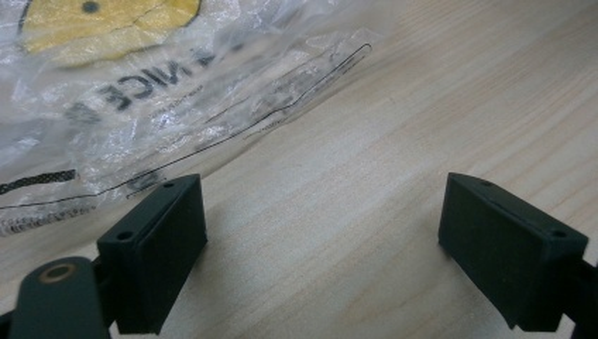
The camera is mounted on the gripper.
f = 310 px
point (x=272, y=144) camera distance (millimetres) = 121
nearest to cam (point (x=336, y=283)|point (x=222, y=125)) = point (x=336, y=283)
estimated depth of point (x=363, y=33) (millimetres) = 151
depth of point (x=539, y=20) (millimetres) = 156
